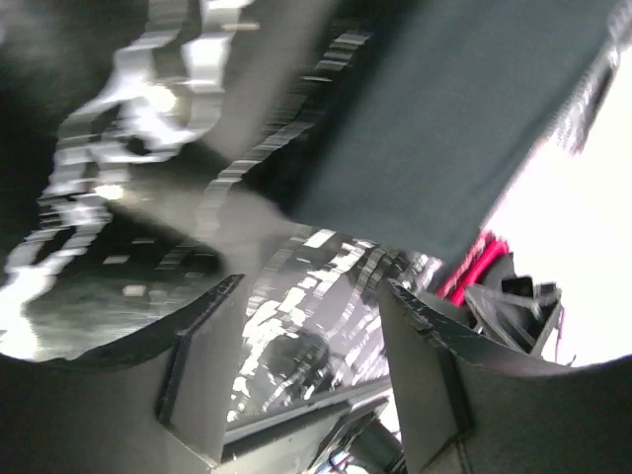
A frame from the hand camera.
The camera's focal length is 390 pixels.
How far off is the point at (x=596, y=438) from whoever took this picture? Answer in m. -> 0.039 m.
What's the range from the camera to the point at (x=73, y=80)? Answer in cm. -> 7.6 cm.
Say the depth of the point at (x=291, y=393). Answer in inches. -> 10.7 in.
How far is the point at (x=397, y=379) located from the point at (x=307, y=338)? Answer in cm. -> 12.6 cm.
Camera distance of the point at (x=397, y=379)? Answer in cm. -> 11.7 cm.
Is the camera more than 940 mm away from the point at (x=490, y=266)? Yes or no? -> No.
